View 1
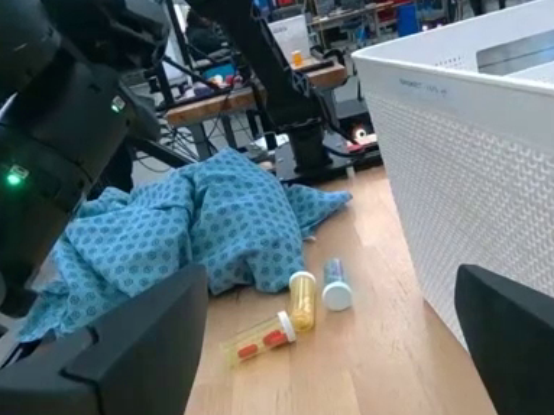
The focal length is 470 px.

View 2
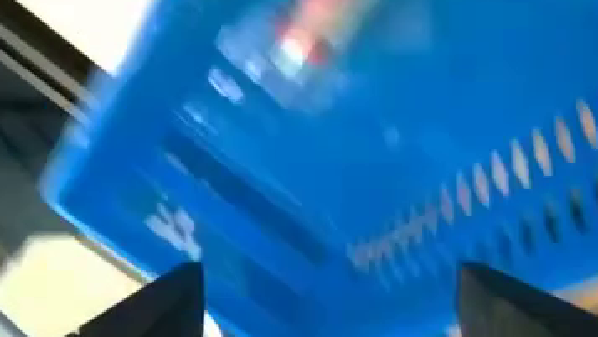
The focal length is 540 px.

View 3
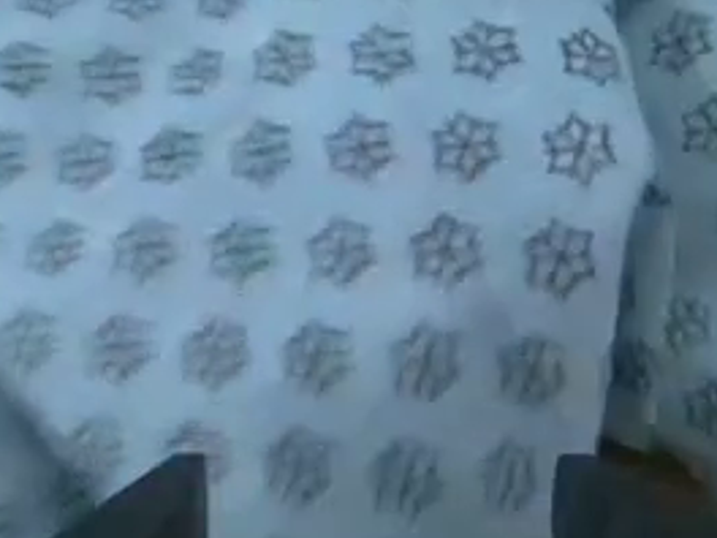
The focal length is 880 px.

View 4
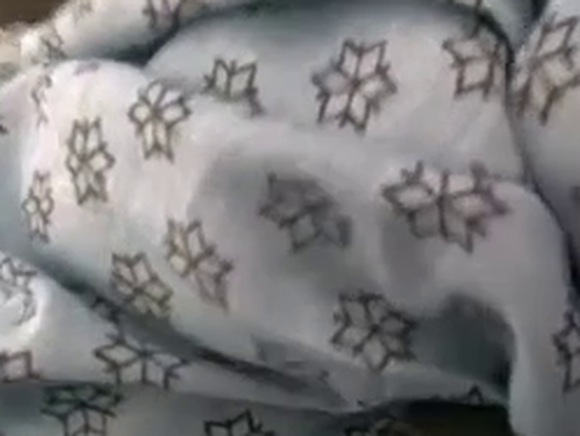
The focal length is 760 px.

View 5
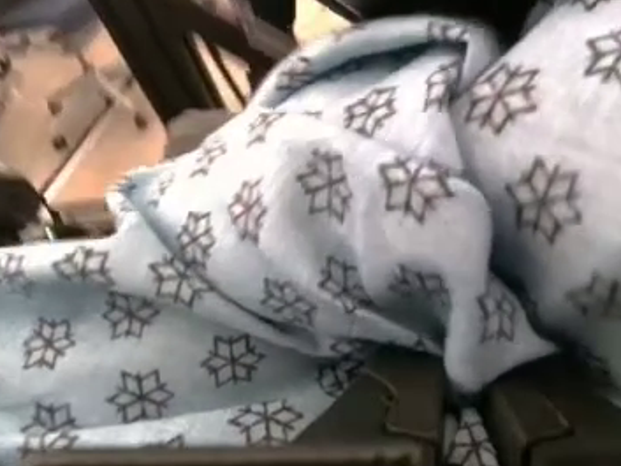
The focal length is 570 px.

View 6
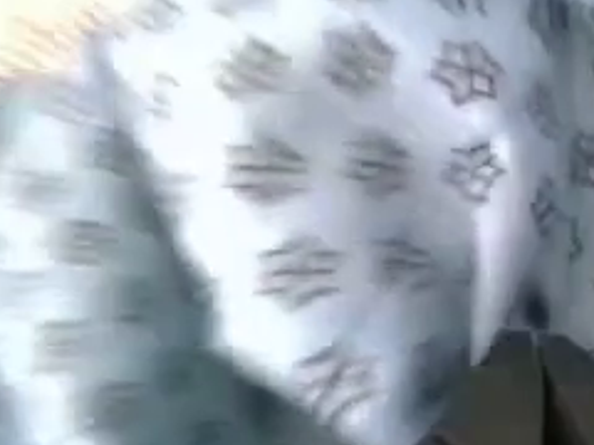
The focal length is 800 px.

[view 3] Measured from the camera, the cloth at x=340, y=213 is 0.13 metres away.
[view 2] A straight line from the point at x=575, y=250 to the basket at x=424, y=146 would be 0.06 metres long.
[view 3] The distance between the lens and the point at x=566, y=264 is 0.12 metres.
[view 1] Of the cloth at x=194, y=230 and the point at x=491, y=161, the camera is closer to the point at x=491, y=161.
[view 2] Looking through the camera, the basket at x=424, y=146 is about 0.18 metres away.
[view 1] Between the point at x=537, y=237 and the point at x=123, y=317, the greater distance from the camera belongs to the point at x=537, y=237.
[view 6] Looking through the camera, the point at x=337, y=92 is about 0.12 metres away.
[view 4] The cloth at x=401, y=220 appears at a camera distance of 0.08 metres.
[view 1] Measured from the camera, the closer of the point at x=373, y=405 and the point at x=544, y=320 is the point at x=544, y=320.
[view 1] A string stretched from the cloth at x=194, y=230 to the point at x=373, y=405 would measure 0.27 metres.
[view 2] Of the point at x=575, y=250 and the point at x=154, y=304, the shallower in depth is the point at x=154, y=304.
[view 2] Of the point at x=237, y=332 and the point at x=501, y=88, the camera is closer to the point at x=501, y=88.
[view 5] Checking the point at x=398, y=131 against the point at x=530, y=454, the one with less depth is the point at x=530, y=454.
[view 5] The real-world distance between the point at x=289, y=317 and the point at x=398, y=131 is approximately 0.03 metres.
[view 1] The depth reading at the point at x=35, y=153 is 0.23 metres.
